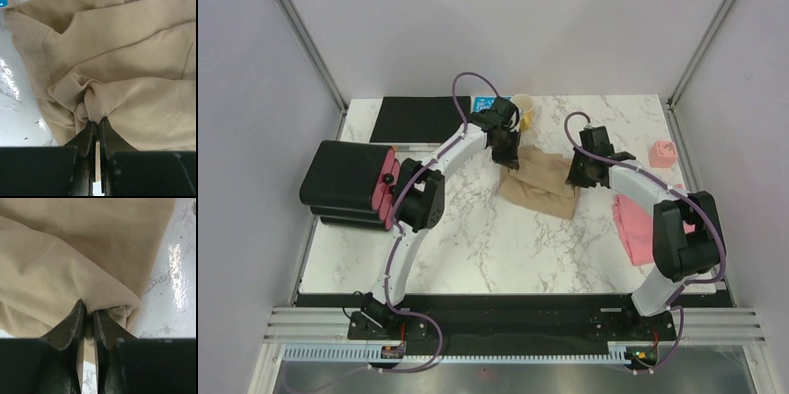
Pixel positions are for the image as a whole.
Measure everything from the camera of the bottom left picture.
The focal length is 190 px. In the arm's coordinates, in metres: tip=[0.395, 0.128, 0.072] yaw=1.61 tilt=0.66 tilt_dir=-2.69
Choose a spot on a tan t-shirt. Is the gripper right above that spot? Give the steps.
Tan t-shirt: pixel (57, 234)
Going straight down, the gripper lands at: (88, 304)
Error right in the image ≈ -0.048 m
Error up in the image ≈ 0.051 m
Image right, in the arm's axes = (cos(yaw), sin(yaw)) = (cos(1.61), sin(1.61)) = (-0.039, 0.999)
Image up, in the arm's axes = (-sin(yaw), cos(yaw)) = (-0.999, -0.039)
Move = error right × image right + error up × image up = -0.048 × (-0.039, 0.999) + 0.051 × (-0.999, -0.039) = (-0.049, -0.050) m
Goal = tip + move = (0.395, 0.128) + (-0.049, -0.050) = (0.346, 0.078) m
Length of the move = √((-0.049)² + (-0.050)²) = 0.070 m
Lined up (within 0.02 m)? 0.070 ≥ 0.02, so no
